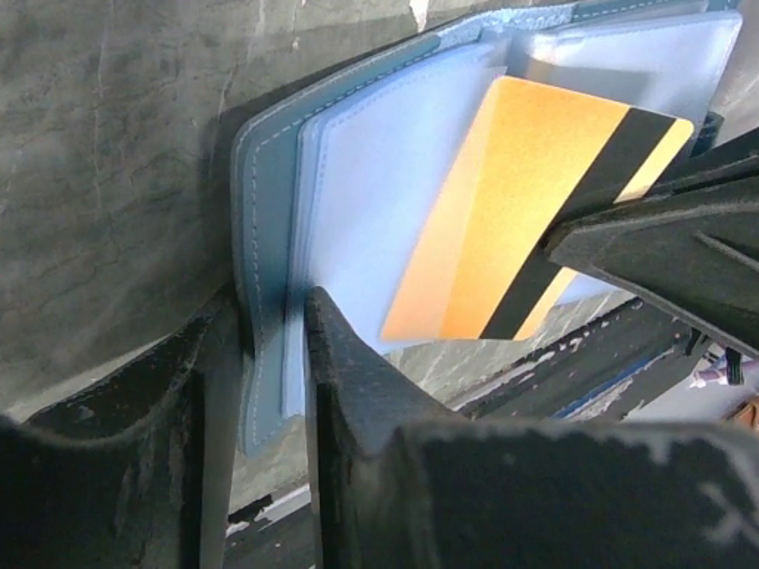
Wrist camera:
the orange-yellow credit card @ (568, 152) sideways distance from gripper: 0.072 m right
